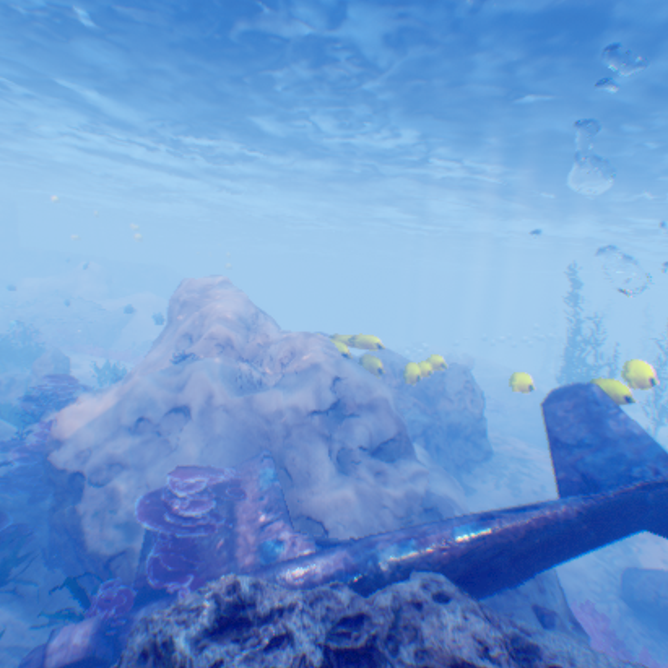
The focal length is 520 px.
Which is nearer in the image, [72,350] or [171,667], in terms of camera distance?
[171,667]

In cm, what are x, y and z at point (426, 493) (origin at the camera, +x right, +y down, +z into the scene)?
(188, 329, 1126)

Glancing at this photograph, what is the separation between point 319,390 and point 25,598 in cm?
664

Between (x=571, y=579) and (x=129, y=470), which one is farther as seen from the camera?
(x=571, y=579)

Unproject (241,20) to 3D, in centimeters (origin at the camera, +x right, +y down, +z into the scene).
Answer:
(-260, -873, 1379)

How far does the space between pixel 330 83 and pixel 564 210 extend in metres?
22.6

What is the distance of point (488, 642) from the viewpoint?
4834 millimetres

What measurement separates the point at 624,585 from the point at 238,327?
37.7 feet

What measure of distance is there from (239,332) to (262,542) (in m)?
7.67

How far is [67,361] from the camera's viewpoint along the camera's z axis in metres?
20.2

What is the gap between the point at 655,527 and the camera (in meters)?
7.21

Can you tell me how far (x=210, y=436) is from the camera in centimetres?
1061

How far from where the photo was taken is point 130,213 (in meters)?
62.4

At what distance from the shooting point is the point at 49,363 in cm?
1935

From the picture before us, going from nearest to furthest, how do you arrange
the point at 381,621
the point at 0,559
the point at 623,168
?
the point at 381,621, the point at 0,559, the point at 623,168

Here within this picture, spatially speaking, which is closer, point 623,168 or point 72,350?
point 623,168

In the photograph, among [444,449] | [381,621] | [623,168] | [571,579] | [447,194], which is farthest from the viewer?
[447,194]

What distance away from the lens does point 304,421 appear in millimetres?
10412

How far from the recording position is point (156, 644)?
476 centimetres

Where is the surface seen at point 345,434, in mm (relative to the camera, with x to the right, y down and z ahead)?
(185, 2009, 10724)

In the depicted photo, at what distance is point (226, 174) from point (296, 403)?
2718cm

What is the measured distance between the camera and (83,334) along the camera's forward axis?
31.2 metres

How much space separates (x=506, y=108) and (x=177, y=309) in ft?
44.0
